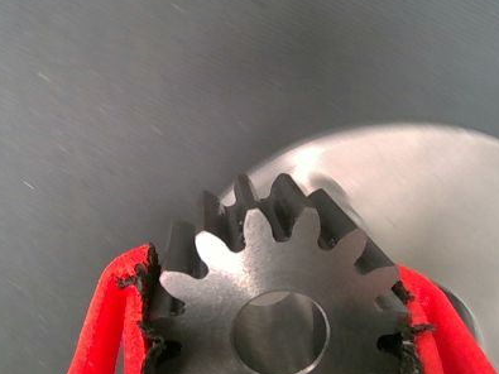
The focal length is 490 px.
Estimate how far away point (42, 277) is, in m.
0.139
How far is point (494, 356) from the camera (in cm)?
14.3
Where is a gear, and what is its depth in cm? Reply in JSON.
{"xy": [252, 359], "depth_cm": 7.9}
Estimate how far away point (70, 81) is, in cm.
12.8
